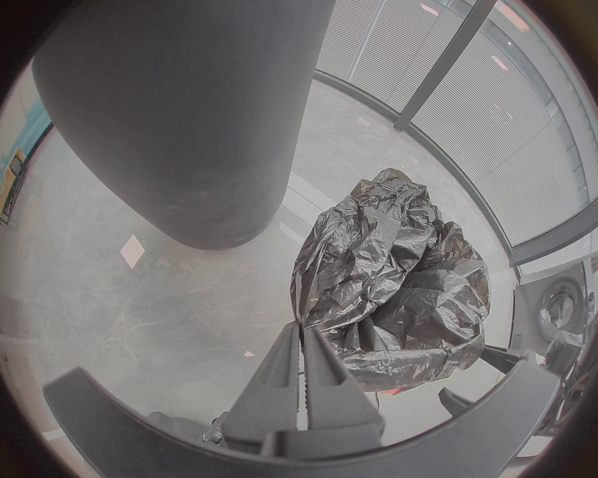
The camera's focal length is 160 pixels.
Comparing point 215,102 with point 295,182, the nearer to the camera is point 215,102.
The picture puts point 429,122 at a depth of 67.0cm.
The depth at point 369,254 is 9.7cm.
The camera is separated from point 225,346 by 28.1cm.
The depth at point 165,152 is 8.8cm.
